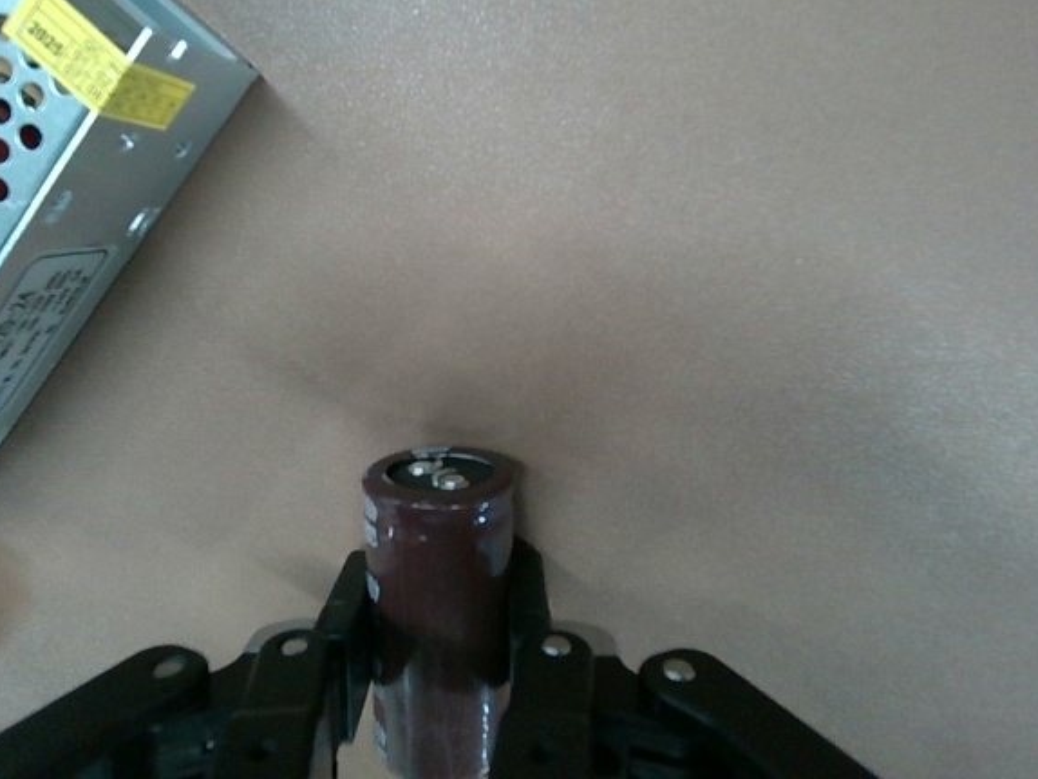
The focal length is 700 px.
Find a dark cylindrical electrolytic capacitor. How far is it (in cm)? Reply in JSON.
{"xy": [438, 503], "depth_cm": 12.7}
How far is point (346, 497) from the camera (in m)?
0.157
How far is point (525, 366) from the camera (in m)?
0.147
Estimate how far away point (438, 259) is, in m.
0.144
